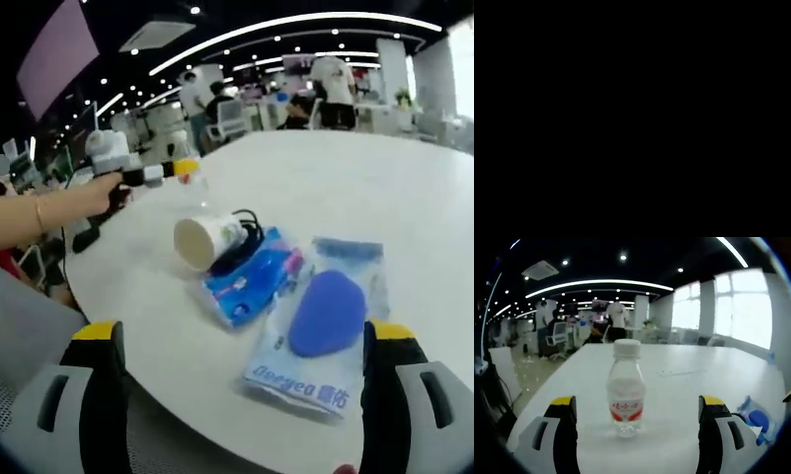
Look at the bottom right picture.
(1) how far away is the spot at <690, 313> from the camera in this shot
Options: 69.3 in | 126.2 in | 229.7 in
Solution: 126.2 in
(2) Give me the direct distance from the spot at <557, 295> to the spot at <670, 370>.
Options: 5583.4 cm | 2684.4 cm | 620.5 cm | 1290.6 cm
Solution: 620.5 cm
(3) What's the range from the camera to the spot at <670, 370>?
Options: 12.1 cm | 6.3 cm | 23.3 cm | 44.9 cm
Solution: 44.9 cm
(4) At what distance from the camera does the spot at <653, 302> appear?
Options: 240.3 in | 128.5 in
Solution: 240.3 in
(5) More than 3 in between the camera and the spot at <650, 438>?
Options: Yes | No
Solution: Yes
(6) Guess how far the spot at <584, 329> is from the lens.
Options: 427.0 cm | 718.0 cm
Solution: 427.0 cm
